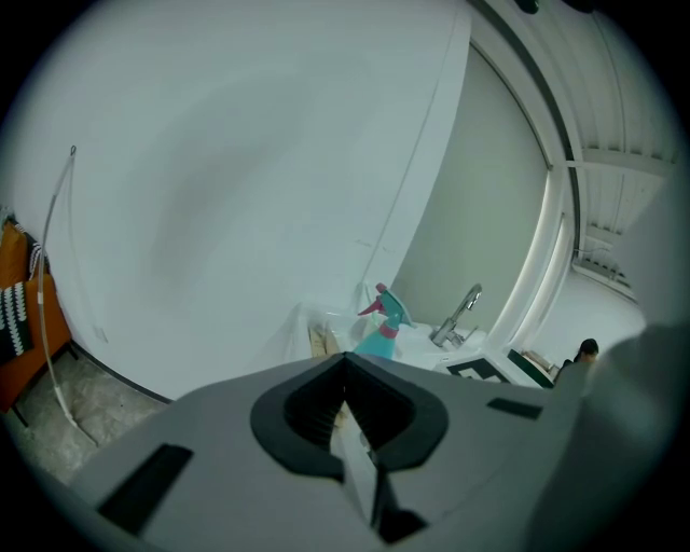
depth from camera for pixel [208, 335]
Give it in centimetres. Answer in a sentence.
The depth is 36.8 cm.
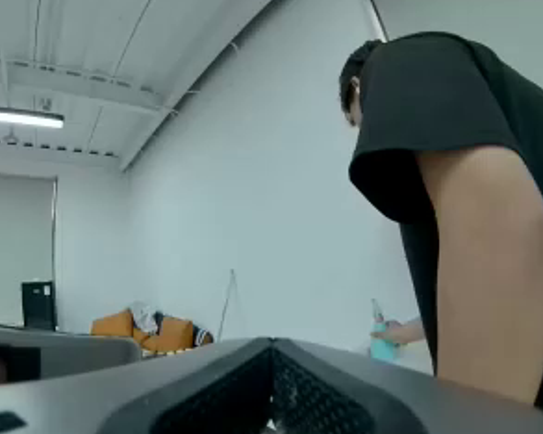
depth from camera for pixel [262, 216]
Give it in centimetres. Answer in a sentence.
The depth is 160.7 cm.
